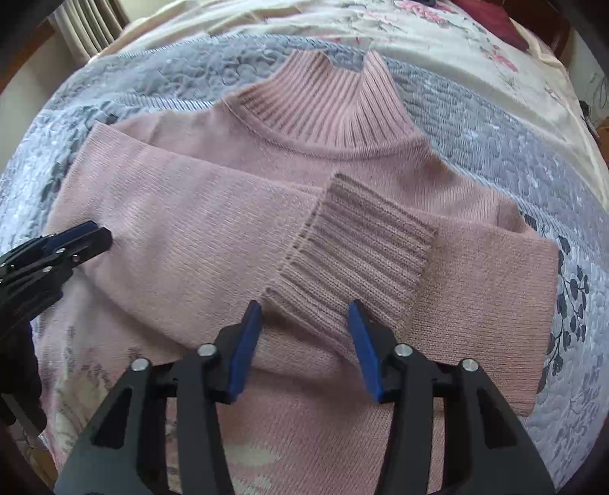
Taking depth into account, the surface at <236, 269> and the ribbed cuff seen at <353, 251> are 0.071 m apart.
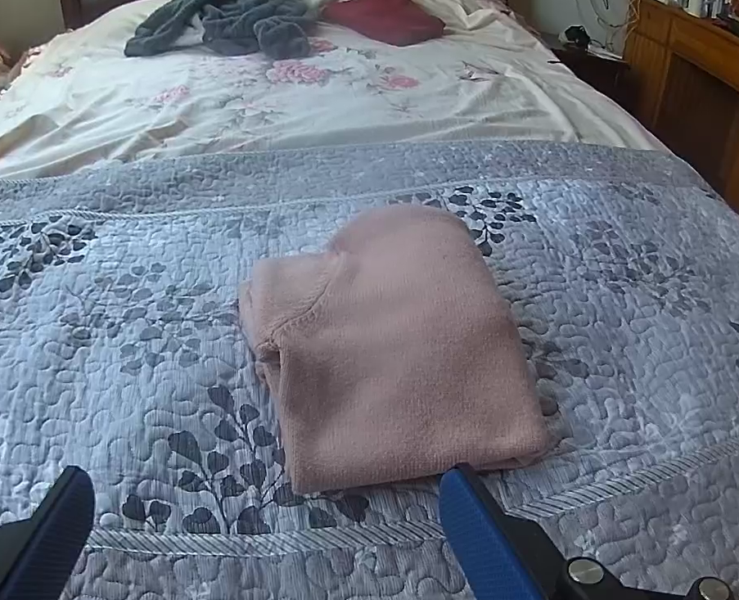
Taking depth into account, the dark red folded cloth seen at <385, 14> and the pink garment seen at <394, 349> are 1.332 m apart.
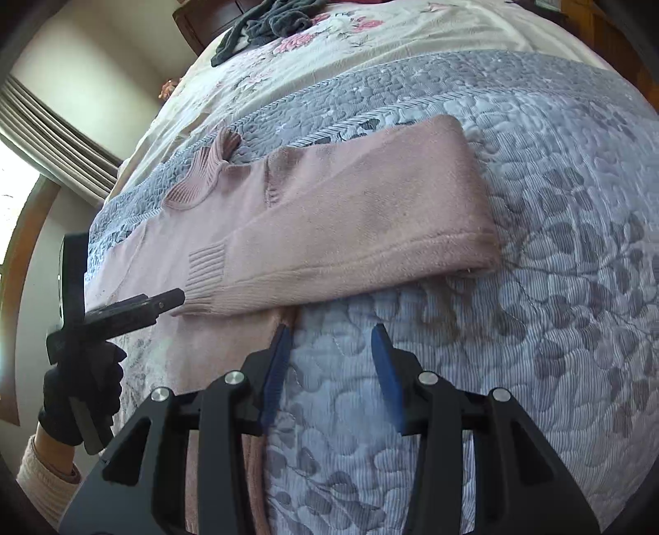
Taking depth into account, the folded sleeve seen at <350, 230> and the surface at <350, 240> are 0.008 m apart.
